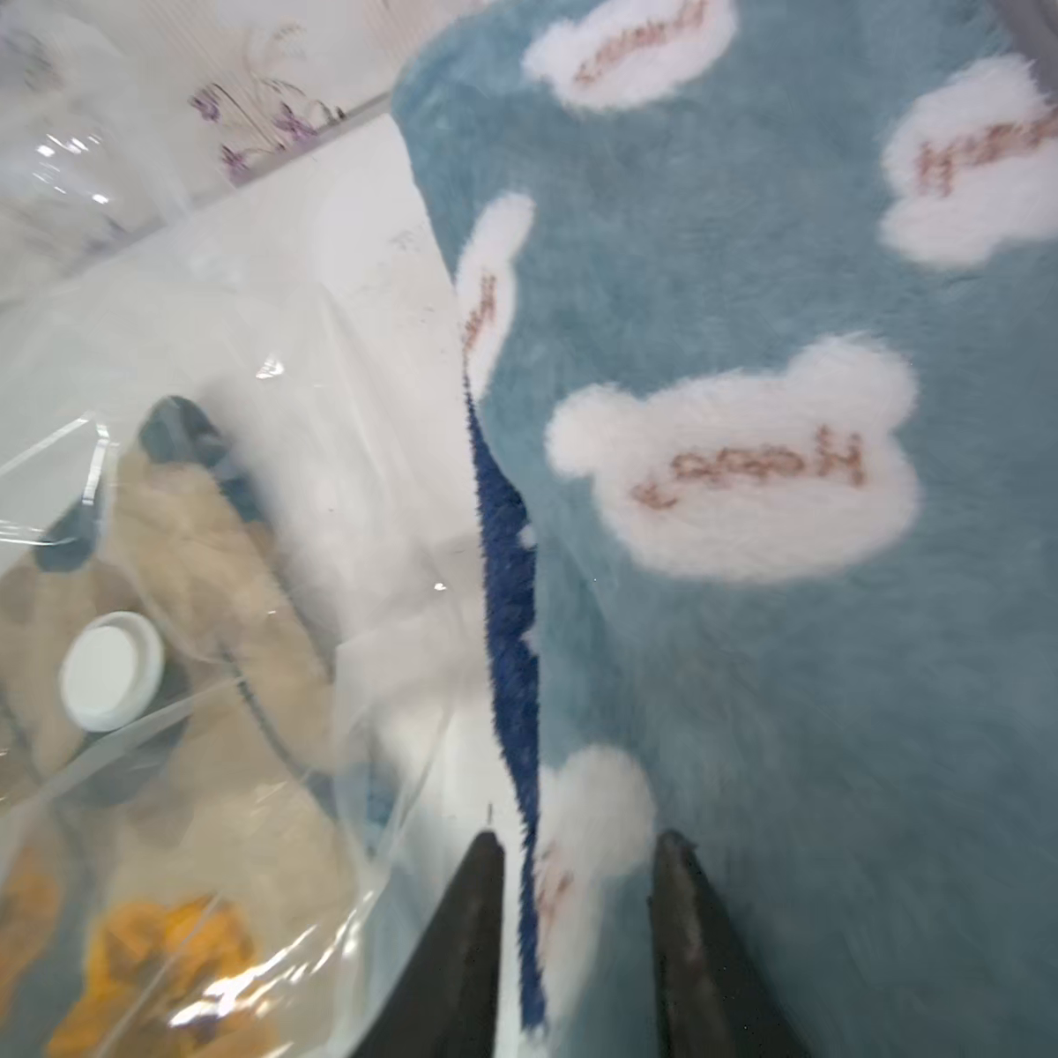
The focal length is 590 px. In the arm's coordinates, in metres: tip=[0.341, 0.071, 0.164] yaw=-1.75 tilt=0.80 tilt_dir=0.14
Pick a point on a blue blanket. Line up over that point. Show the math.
Blue blanket: at (997, 643)
Going straight down, the gripper lands at: (585, 850)
Error right in the image ≈ 0.067 m
Error up in the image ≈ 0.033 m
Image right, in the arm's axes = (cos(yaw), sin(yaw)) = (cos(-1.75), sin(-1.75)) = (-0.178, -0.984)
Image up, in the arm's axes = (-sin(yaw), cos(yaw)) = (0.984, -0.178)
Move = error right × image right + error up × image up = 0.067 × (-0.178, -0.984) + 0.033 × (0.984, -0.178) = (0.021, -0.072) m
New position = tip + move = (0.341, 0.071) + (0.021, -0.072) = (0.362, -0.001) m
Length of the move = √(0.021² + (-0.072)²) = 0.075 m
Lined up before the move (within 0.02 m)? 0.075 ≥ 0.02, so no
